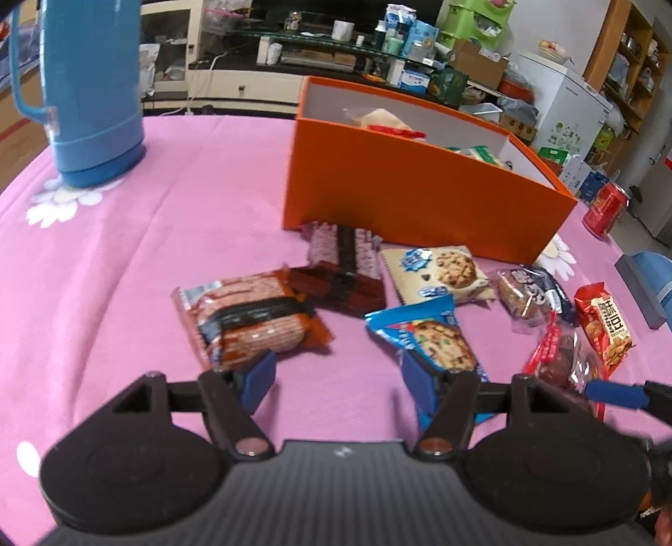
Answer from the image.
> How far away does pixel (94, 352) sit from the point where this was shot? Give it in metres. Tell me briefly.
Pixel (94, 352) appears at a camera distance of 0.155 metres.
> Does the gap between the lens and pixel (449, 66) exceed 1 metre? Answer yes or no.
yes
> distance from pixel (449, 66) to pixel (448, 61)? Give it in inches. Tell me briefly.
In the real scene, pixel (449, 66) and pixel (448, 61) are separated by 8.3 inches, point to point.
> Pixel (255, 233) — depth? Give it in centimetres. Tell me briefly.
The estimated depth of pixel (255, 233) from the camera is 26.3 centimetres.
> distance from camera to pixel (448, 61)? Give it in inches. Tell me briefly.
Pixel (448, 61) sits 55.7 inches from the camera.
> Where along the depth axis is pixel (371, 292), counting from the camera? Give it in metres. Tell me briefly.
The distance from the camera to pixel (371, 292) is 0.222 metres.
